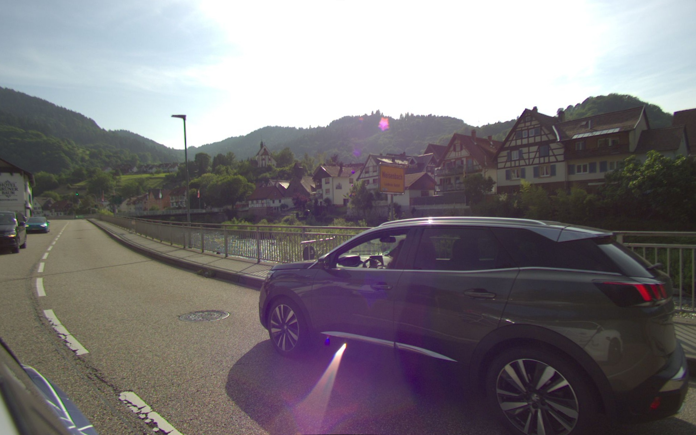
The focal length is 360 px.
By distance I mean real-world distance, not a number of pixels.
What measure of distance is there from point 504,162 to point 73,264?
50.5m

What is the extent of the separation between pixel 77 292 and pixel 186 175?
10.2 meters

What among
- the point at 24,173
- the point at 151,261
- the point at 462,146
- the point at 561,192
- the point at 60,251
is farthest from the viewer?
the point at 24,173

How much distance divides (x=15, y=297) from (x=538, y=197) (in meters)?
44.4

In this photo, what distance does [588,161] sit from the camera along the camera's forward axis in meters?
43.2

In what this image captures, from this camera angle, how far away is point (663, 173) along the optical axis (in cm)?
3173

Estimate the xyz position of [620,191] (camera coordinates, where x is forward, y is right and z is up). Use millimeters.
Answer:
(34924, 26817, 2307)

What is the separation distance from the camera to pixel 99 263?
1443cm

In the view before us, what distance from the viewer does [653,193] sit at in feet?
109

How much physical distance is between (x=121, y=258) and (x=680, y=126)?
62.6 m

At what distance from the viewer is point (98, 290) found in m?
8.60

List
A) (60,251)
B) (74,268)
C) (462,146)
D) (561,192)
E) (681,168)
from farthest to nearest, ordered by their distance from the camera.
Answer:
(462,146) > (561,192) > (681,168) > (60,251) > (74,268)

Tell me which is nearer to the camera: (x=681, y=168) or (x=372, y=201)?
(x=681, y=168)

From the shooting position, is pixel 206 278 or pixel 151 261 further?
pixel 151 261

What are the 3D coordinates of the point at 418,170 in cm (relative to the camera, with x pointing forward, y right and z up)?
(7780, 1631, 948)

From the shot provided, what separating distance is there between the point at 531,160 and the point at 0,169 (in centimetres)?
9249

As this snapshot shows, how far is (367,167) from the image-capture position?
261ft

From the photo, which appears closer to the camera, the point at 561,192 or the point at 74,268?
the point at 74,268

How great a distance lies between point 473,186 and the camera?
4911 centimetres

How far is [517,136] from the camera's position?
161 ft

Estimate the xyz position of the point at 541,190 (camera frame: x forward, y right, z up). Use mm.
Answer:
(40929, 22470, 2800)

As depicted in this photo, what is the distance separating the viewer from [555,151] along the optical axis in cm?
4574

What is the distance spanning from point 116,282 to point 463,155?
57.8 m
